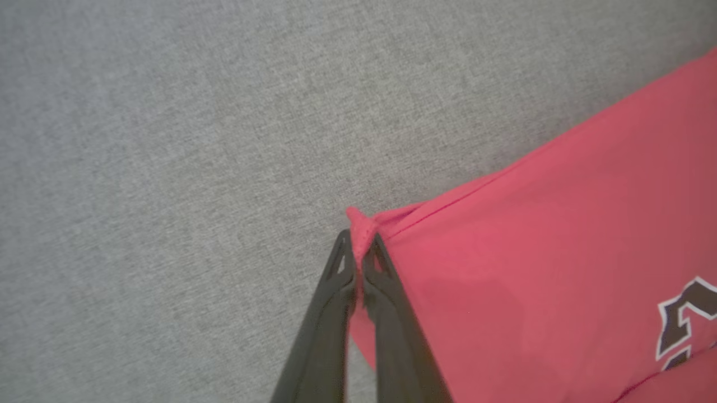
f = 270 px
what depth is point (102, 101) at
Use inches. 4.3 inches
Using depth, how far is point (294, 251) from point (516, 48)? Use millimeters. 137 millimeters
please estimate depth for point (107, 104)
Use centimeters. 11.1 centimeters
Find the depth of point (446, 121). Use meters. 0.121 meters
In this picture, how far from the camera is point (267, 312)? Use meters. 0.117 meters
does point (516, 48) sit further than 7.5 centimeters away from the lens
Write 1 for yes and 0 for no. 1
